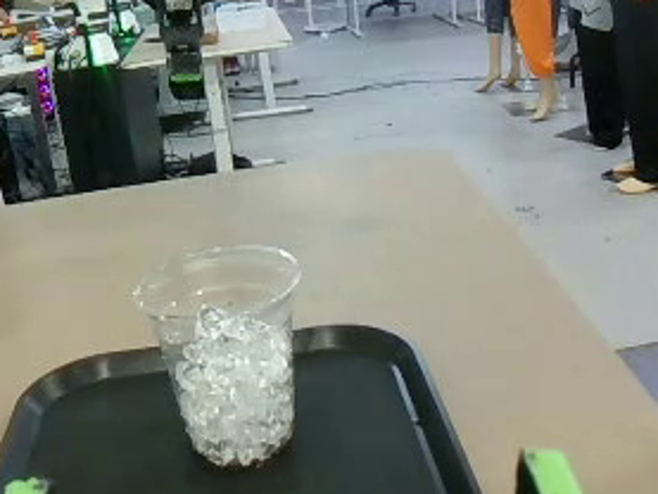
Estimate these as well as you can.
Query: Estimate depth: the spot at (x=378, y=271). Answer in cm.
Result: 67.8
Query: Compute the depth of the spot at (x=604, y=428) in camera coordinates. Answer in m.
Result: 0.448
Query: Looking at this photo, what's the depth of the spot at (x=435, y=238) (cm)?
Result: 72.4
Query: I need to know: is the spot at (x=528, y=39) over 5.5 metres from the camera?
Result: No.
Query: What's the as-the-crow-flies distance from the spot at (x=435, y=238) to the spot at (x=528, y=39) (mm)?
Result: 3761
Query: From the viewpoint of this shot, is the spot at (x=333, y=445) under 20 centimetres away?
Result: No.
